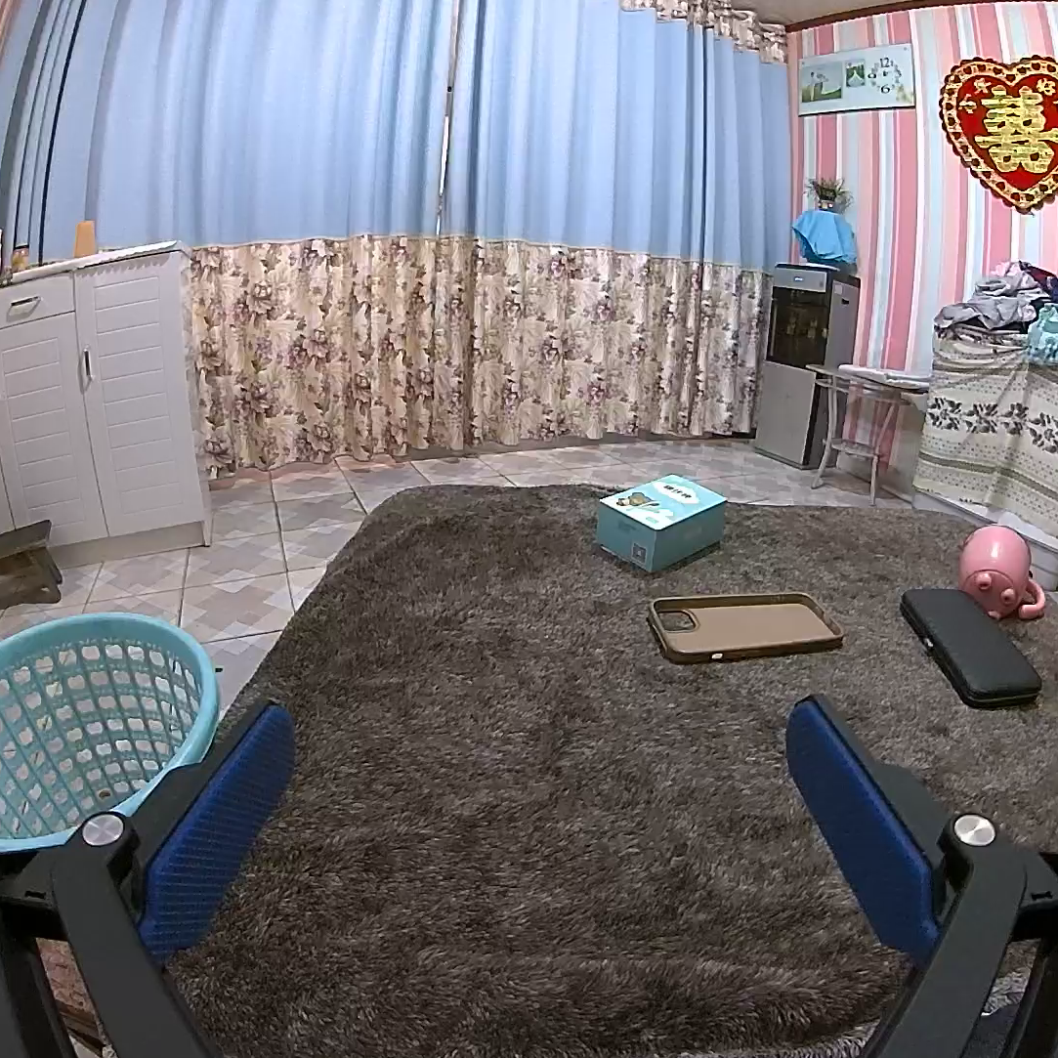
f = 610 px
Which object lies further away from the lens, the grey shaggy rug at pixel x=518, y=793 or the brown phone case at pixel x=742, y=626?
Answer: The brown phone case
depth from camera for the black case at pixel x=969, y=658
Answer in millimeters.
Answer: ~362 mm
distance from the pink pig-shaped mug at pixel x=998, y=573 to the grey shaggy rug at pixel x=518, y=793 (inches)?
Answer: ~18.1 in
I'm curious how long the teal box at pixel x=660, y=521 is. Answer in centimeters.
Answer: ~12.7 cm
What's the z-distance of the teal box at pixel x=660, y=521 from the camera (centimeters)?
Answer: ~50.5 cm
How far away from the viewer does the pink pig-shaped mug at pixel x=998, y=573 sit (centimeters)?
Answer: ~42.7 cm
